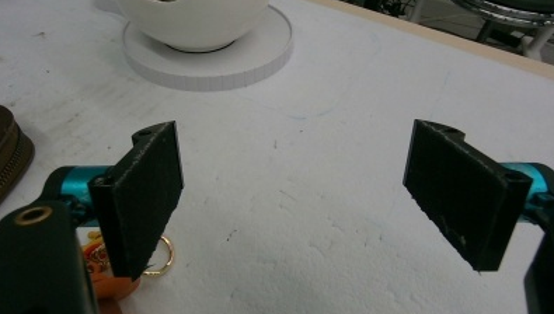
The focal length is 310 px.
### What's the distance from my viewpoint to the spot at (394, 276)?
Roughly 16.2 cm

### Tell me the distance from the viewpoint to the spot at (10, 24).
Roughly 31.0 cm

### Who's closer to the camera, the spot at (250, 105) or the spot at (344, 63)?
The spot at (250, 105)

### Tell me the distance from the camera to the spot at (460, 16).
Roughly 177.1 cm

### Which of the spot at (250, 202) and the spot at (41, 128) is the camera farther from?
The spot at (41, 128)

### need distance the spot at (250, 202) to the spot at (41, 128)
Roughly 16.7 cm

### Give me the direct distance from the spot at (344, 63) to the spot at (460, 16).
Roughly 192.3 cm

